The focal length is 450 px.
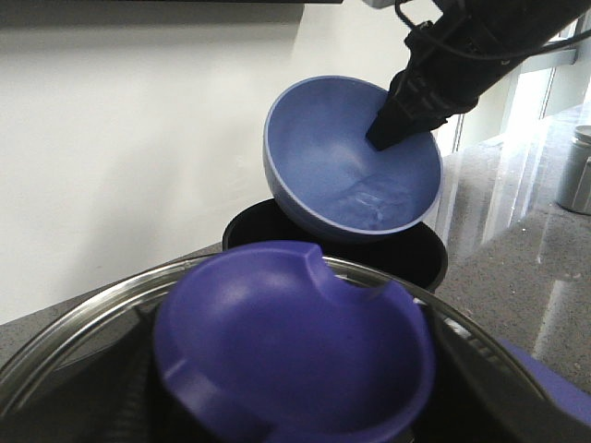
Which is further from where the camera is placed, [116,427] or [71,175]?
[71,175]

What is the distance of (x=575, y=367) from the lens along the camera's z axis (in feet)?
1.428

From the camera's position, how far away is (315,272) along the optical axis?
0.113 metres

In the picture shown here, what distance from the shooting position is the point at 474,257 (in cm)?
60.3

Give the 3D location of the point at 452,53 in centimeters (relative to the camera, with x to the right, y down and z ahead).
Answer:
(10.9, -10.5, 32.1)

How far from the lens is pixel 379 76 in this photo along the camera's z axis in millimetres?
715

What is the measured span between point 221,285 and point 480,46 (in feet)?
0.917

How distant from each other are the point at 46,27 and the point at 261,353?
1.328 ft

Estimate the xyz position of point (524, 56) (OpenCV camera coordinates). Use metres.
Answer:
(0.155, -0.099, 0.312)

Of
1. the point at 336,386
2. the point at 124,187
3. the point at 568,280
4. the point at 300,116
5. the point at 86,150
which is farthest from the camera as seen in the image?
the point at 568,280

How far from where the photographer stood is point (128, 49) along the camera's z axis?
44.6 centimetres

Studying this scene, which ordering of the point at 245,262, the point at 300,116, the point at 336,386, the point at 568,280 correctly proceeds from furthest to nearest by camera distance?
the point at 568,280, the point at 300,116, the point at 245,262, the point at 336,386

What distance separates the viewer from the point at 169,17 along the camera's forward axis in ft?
1.510

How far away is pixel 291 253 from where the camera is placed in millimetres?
115

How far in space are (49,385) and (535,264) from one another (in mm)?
611

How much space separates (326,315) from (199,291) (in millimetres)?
30

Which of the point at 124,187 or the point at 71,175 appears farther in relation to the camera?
the point at 124,187

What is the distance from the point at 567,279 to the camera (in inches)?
22.22

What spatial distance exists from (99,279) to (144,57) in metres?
0.249

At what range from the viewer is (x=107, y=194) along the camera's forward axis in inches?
19.13

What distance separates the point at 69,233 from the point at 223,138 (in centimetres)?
20.2

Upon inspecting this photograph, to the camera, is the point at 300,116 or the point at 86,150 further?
the point at 86,150

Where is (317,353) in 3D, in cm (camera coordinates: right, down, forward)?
(0.5, 3.2, 9.8)
